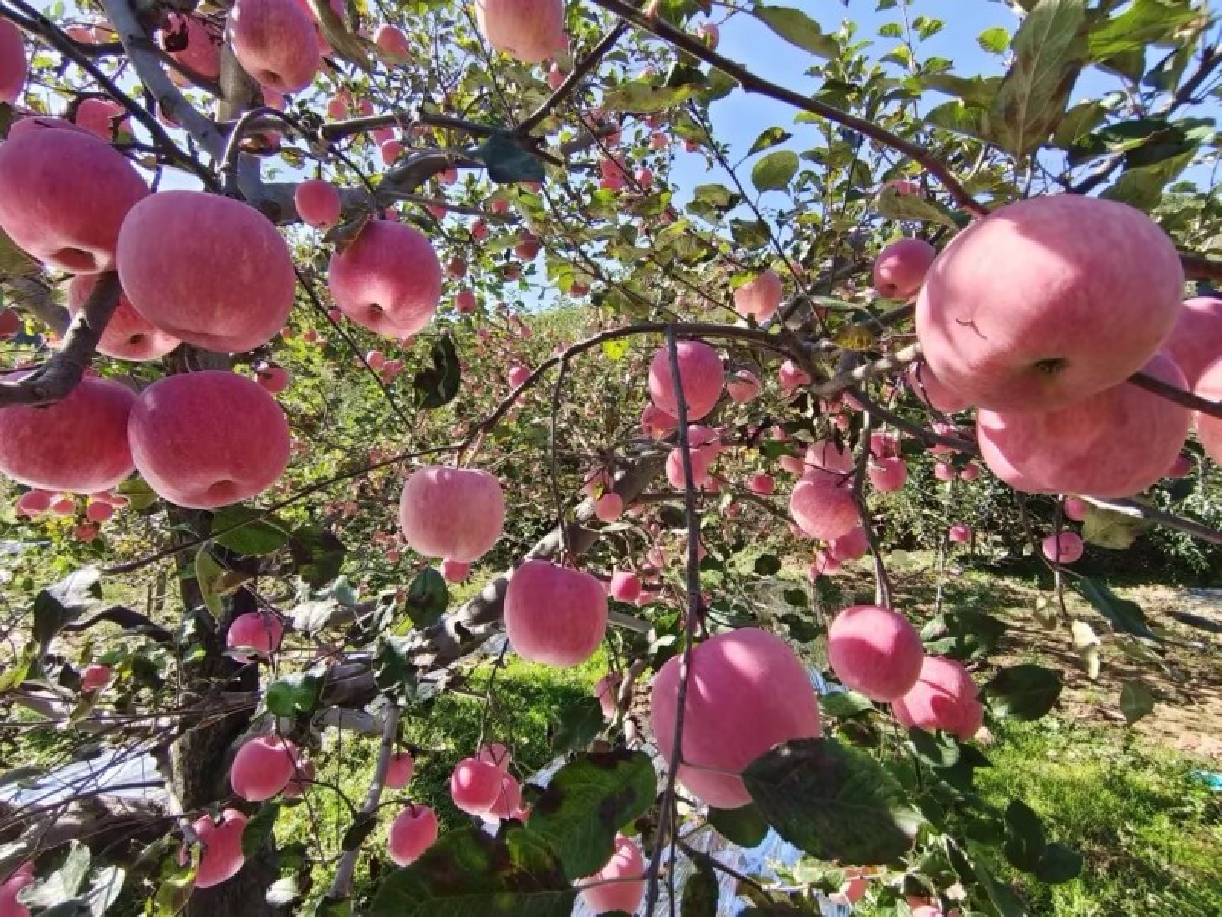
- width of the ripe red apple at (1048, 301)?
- Around 9.3 cm across.
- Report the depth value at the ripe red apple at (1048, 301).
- Around 26.1 cm.
